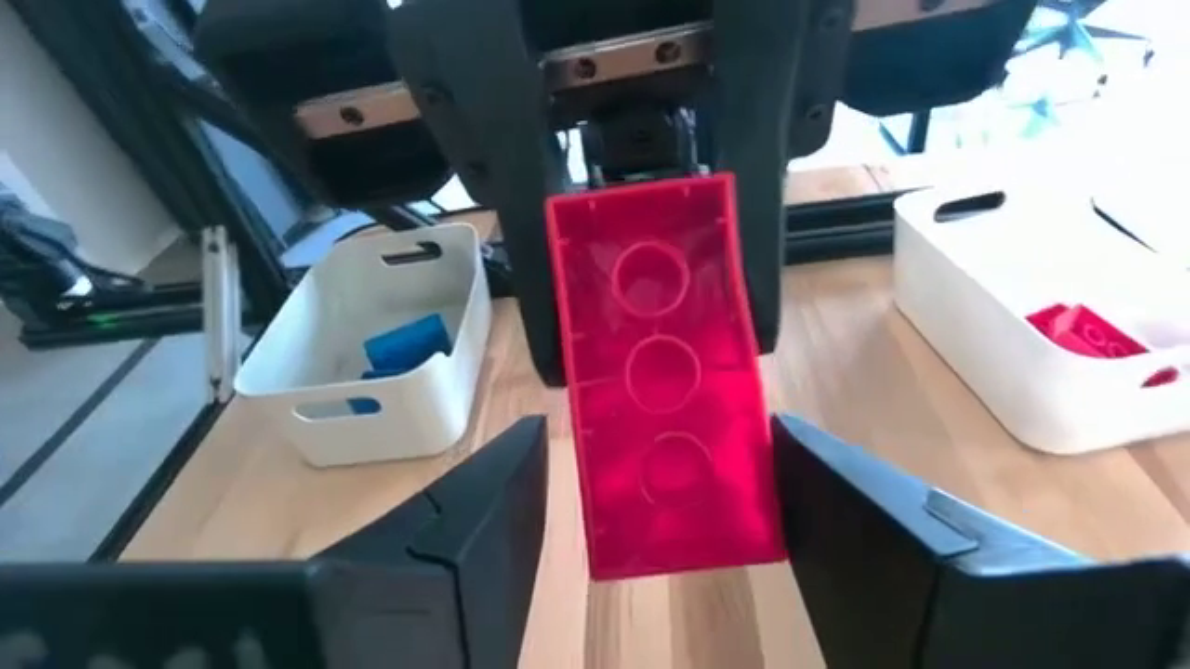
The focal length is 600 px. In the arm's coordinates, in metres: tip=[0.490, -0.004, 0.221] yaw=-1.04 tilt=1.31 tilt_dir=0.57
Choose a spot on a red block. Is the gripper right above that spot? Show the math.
Red block: pixel (659, 344)
Where the gripper would land: (666, 438)
Offset right in the picture ~ 0.001 m
Offset up in the picture ~ 0.004 m
Picture right, in the arm's axes = (cos(yaw), sin(yaw)) = (cos(-1.04), sin(-1.04)) = (0.506, -0.862)
Picture up, in the arm's axes = (-sin(yaw), cos(yaw)) = (0.862, 0.506)
Move = offset right * picture right + offset up * picture up = 0.001 * (0.506, -0.862) + 0.004 * (0.862, 0.506) = (0.004, 0.001) m
New position = tip + move = (0.490, -0.004) + (0.004, 0.001) = (0.494, -0.003) m
Distance to move = sqrt(0.004**2 + 0.001**2) = 0.004 m
Lined up (within 0.02 m)? 0.004 < 0.02, so yes
